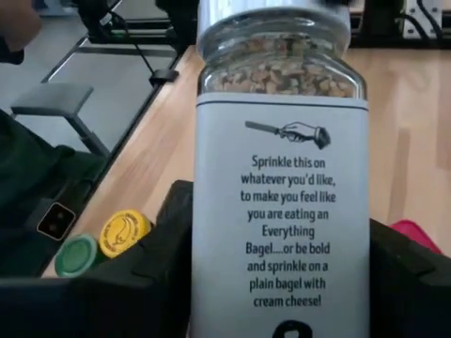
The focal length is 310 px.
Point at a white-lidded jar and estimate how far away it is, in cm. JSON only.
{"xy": [279, 271], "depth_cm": 7.0}
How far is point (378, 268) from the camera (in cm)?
7.1
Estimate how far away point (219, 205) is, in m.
0.07
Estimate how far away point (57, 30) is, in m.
2.71
